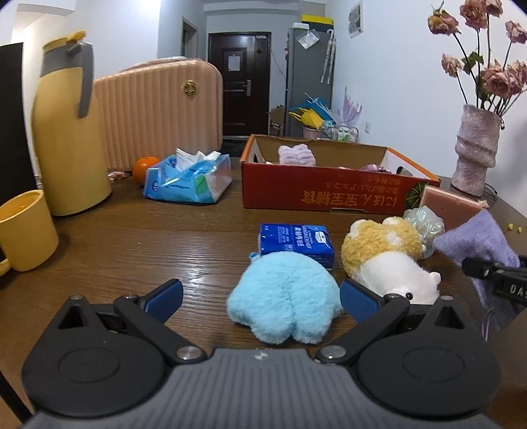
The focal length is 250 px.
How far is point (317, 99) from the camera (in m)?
2.347
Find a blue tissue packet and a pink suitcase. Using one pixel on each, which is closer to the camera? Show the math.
Blue tissue packet: at (296, 238), depth ≈ 25.2 cm
Pink suitcase: at (158, 109), depth ≈ 42.0 cm
Comparison: 25.2 < 42.0
Closer to the camera: blue tissue packet
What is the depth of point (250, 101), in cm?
422.8
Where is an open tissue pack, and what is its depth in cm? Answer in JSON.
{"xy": [187, 181], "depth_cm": 36.1}
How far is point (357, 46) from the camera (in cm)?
167.6
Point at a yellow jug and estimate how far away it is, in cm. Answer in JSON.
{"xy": [69, 131], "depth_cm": 27.3}
